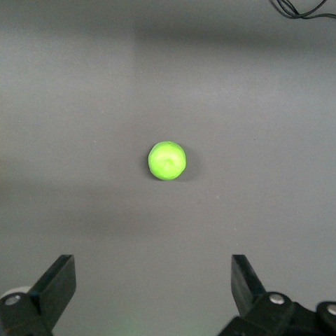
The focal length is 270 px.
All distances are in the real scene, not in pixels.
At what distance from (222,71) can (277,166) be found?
0.773 ft

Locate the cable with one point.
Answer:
(331, 14)

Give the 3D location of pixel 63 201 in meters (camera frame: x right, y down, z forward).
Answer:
(-0.236, 0.075, 0.608)

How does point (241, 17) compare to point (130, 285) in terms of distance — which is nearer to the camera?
point (241, 17)

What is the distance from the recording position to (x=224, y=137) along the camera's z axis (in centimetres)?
58.1

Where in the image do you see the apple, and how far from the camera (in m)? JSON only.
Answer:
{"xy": [166, 161], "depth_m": 0.515}

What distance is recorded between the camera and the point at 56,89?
56.2 centimetres

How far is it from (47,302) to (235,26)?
1.885ft

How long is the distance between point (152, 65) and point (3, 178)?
16.19 inches

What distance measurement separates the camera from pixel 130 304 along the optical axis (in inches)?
25.90

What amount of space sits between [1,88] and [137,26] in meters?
0.313

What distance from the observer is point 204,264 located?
0.637m

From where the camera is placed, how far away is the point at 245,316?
9.3 cm

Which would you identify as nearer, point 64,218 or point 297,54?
point 297,54

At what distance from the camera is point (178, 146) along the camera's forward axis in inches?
21.58

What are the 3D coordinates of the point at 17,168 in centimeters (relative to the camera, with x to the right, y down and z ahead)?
(-33.4, 0.1, 59.4)

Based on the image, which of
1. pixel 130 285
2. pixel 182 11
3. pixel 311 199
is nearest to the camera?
pixel 182 11

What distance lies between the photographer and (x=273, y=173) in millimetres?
596

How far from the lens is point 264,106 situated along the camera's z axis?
569 millimetres
